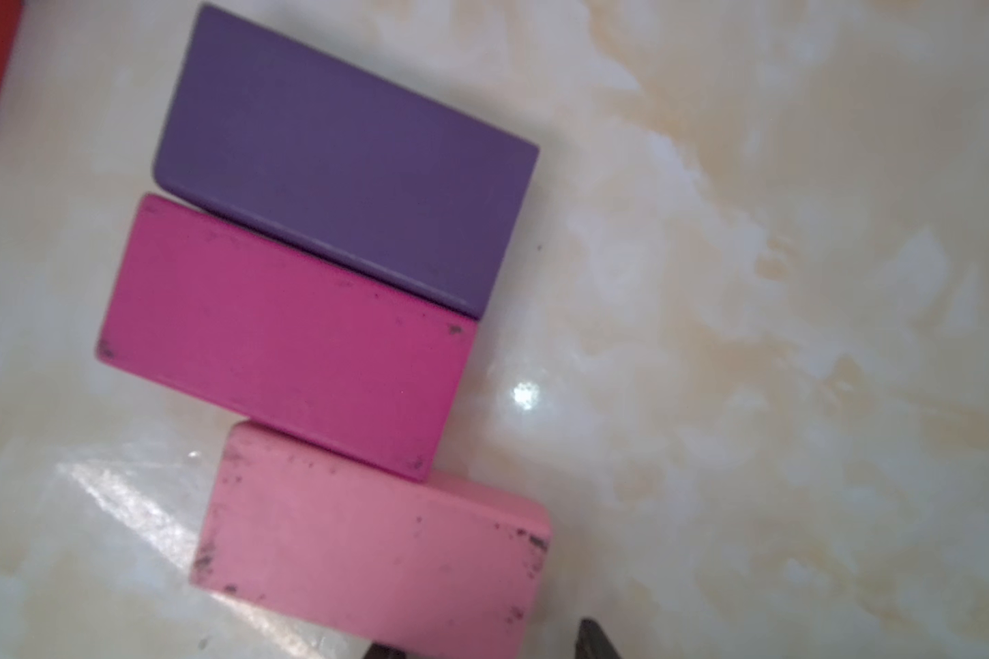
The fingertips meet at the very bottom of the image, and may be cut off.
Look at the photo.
the pale pink block near <406, 564> lateral offset from the jaws:
Left 15 mm.
move to the purple block near <301, 149> in tool frame:
Left 33 mm, up 88 mm, forward 24 mm.
